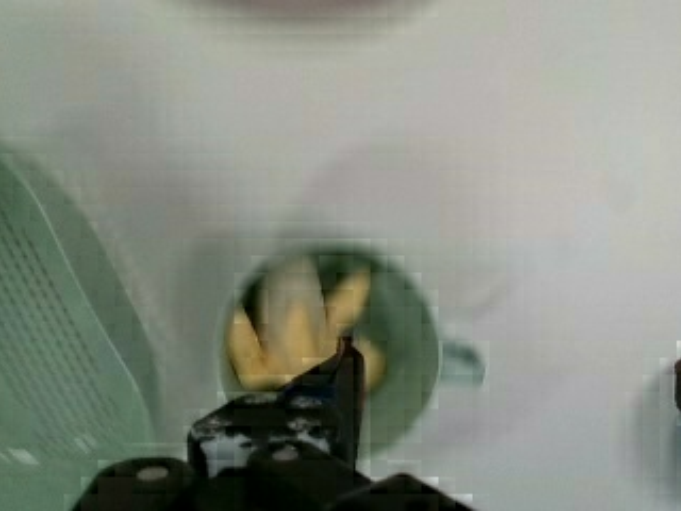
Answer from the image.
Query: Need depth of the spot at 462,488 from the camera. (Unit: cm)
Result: 37.9 centimetres
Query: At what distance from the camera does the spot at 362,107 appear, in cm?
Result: 38.6 centimetres
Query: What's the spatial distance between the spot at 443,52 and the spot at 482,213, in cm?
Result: 10.0 centimetres
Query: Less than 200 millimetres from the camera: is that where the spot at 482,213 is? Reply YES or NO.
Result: NO
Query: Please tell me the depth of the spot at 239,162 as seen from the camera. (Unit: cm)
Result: 39.0 centimetres
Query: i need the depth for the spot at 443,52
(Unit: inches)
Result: 15.2 inches
